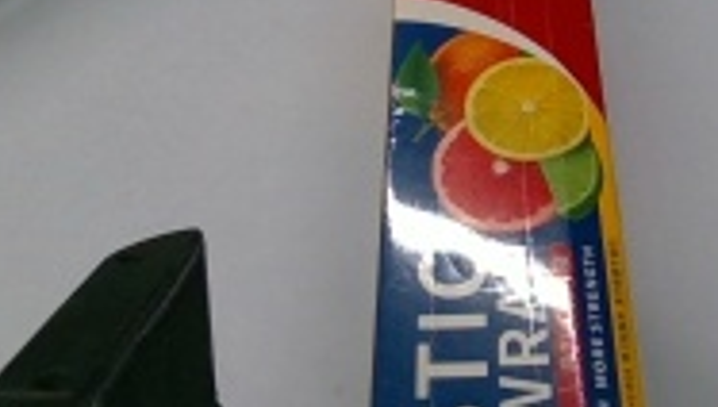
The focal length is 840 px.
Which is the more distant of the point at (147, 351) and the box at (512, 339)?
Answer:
box at (512, 339)
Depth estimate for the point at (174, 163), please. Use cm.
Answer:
27.1
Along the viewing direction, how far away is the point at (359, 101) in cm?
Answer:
28.0
